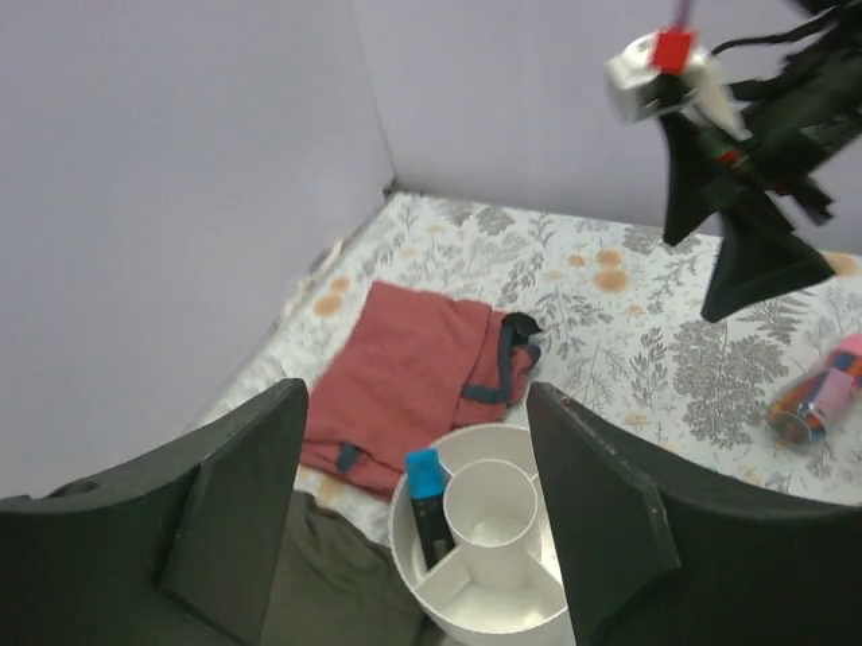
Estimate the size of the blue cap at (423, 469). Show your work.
True size ≈ 3.3 cm
Opposite edges: (420, 449), (428, 497)
Size in the image = √((428 − 420)² + (497 − 449)²) = 49 px
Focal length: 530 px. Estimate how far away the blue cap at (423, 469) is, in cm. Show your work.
Distance = focal length × true size ÷ size in the image = 530 × 3.3 ÷ 49 = 35.7 cm
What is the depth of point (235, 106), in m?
0.576
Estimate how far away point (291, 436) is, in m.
0.136
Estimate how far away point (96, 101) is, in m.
0.446
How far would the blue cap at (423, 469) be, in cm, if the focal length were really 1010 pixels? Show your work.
Distance = focal length × true size ÷ size in the image = 1010 × 3.3 ÷ 49 = 68.0 cm
